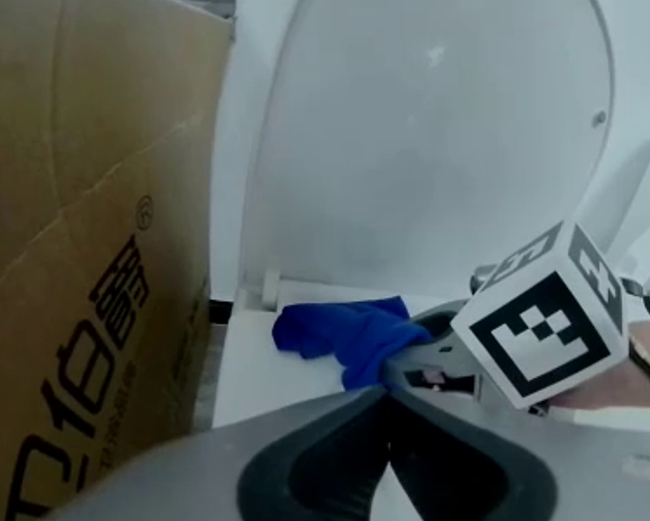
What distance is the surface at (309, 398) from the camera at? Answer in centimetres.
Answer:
That's 20.8 cm.
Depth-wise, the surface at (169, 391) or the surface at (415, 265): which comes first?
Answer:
the surface at (415, 265)
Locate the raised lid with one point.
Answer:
(427, 108)
